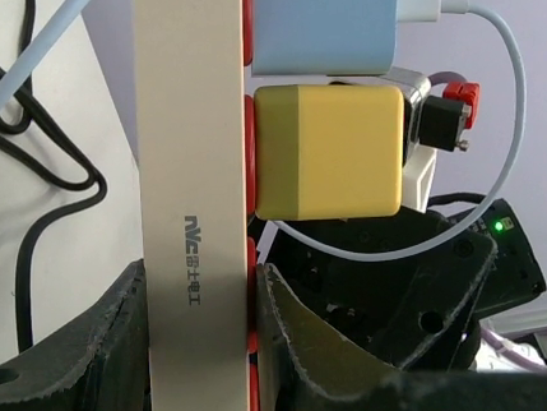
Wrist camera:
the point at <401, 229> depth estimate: 21.6 centimeters
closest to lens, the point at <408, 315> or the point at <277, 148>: the point at <277, 148>
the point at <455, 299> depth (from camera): 18.8 centimeters
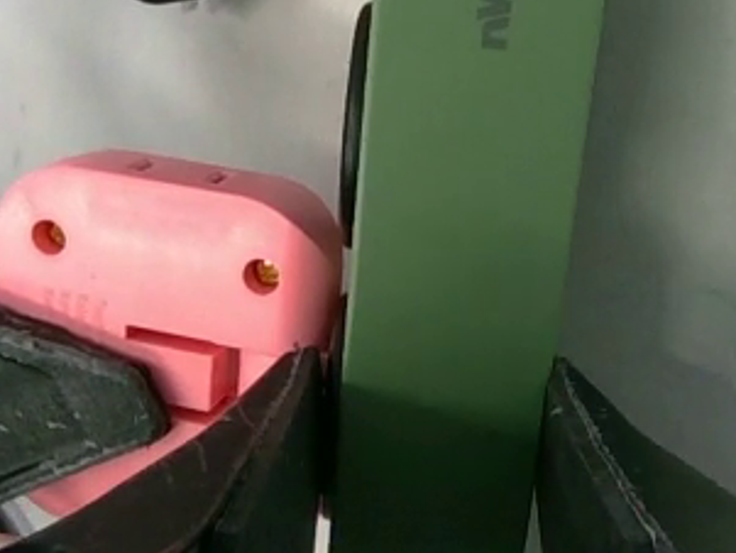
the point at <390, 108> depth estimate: 12.3 centimeters
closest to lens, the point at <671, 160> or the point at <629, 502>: the point at <629, 502>
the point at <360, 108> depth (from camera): 13.5 centimeters
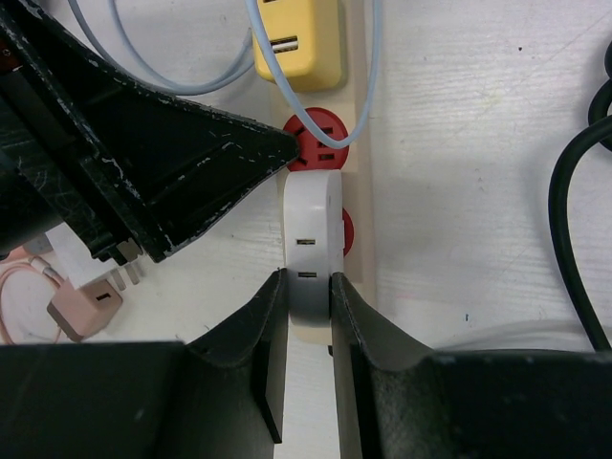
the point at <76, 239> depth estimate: 26.0 centimeters
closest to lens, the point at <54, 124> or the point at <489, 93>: the point at <54, 124>
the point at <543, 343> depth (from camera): 20.0 centimeters
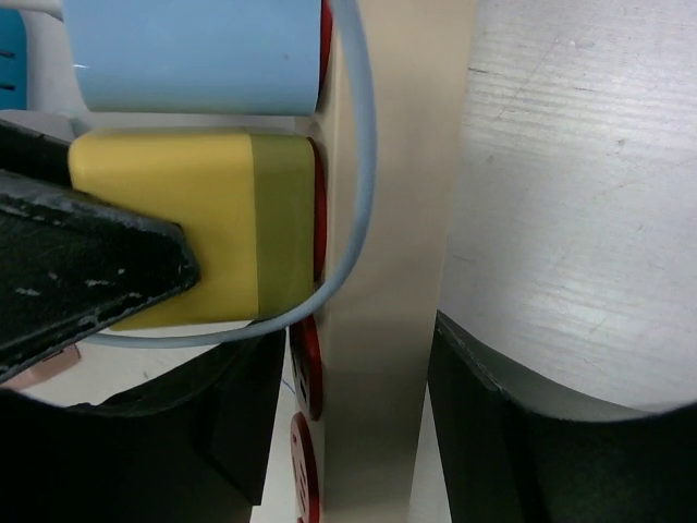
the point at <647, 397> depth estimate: 14.9 centimeters
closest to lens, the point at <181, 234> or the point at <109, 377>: the point at <181, 234>
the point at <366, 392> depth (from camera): 11.3 centimeters
